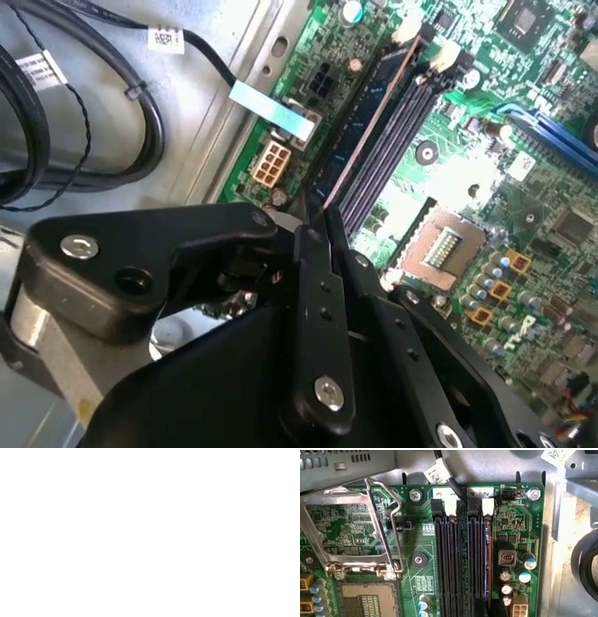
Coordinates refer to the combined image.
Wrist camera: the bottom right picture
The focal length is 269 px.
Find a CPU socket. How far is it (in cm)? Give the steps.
Position in the image: (368, 608)
Endpoints: (342, 608), (398, 608)
Span in pixels = 398 - 342 = 56 px
Real span ≈ 4.0 cm
Distance = focal length * real span / span in pixels = 269 * 4.0 / 56 = 19.2 cm
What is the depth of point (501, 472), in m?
0.169
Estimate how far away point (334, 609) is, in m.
0.193
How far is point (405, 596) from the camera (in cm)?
18.8
